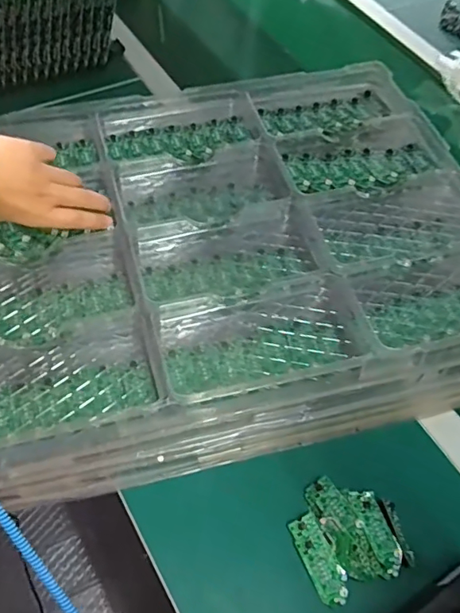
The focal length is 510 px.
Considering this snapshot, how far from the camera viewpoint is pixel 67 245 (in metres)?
0.491

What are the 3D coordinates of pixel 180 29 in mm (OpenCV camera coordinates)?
(-128, -660, 1316)

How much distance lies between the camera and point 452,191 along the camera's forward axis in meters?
0.581

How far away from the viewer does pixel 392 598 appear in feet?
1.375

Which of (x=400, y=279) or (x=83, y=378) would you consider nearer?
(x=83, y=378)

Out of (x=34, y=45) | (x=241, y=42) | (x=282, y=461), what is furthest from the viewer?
(x=241, y=42)

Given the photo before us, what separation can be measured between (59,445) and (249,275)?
0.239 m

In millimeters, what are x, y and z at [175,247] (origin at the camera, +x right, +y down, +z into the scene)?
(-56, -56, 512)

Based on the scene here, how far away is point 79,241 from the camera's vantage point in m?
0.494

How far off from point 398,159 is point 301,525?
1.326 ft

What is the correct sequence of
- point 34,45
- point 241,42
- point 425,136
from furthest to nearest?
point 241,42, point 34,45, point 425,136

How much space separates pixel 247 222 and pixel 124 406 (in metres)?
0.237

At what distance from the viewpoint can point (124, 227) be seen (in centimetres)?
50.8

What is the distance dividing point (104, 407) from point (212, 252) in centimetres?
19.4

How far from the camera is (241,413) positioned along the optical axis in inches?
16.69

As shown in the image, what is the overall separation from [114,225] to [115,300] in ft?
0.275

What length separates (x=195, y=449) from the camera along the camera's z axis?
441 millimetres

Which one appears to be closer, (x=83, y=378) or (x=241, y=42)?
(x=83, y=378)

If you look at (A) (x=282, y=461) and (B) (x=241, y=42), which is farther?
(B) (x=241, y=42)

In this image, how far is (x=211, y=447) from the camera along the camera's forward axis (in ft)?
1.470

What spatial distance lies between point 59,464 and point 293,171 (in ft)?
1.279

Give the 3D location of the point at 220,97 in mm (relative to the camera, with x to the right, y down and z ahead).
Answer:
(-15, -244, 640)

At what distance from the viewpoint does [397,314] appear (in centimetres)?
49.4
